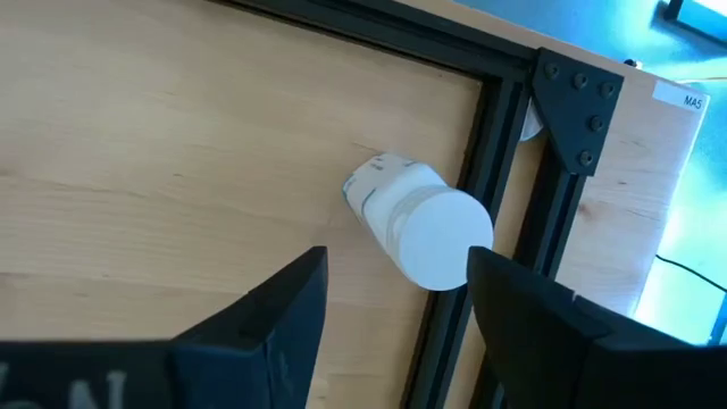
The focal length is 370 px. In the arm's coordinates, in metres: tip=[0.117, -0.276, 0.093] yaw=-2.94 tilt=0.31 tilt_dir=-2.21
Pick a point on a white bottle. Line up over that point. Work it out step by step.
White bottle: pixel (427, 222)
Spot straight below the gripper: (354, 221)
Offset right in the image ≈ 0.020 m
Offset up in the image ≈ 0.008 m
Image right, in the arm's axes = (cos(yaw), sin(yaw)) = (cos(-2.94), sin(-2.94)) = (-0.980, -0.200)
Image up, in the arm's axes = (-sin(yaw), cos(yaw)) = (0.200, -0.980)
Move = offset right · image right + offset up · image up = 0.020 · (-0.980, -0.200) + 0.008 · (0.200, -0.980) = (-0.018, -0.012) m
Target = tip + move = (0.117, -0.276) + (-0.018, -0.012) = (0.099, -0.288) m
Distance to move = √((-0.018)² + (-0.012)²) = 0.022 m
Lined up before moving (within 0.02 m)? 0.022 ≥ 0.02, so no
